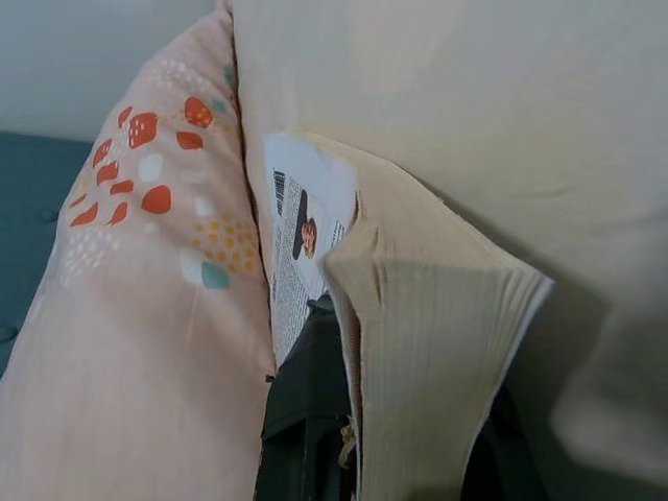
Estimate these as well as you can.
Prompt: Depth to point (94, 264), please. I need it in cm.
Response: 28.6 cm.

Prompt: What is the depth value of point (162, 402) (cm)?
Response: 23.8 cm.

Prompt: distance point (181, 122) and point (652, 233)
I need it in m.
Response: 0.407 m.

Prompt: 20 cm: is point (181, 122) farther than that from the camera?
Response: Yes.

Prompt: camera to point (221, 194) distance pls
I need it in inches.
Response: 14.4 in.

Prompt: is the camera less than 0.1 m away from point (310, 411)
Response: Yes.

